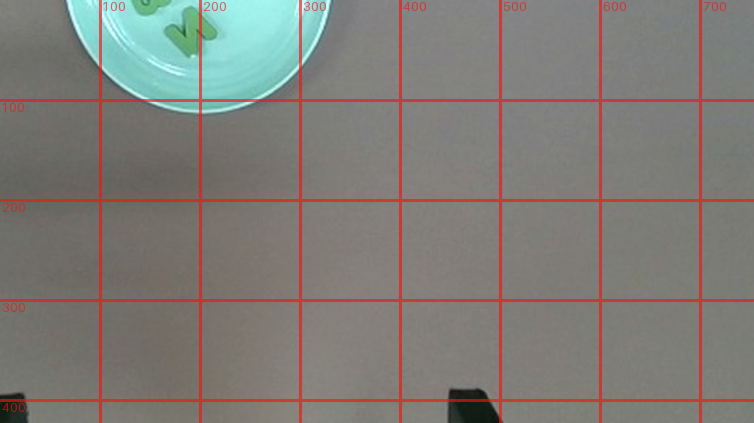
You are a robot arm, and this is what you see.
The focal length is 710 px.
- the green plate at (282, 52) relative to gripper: 1.2 centimeters to the right / 8.5 centimeters up / 40.6 centimeters forward
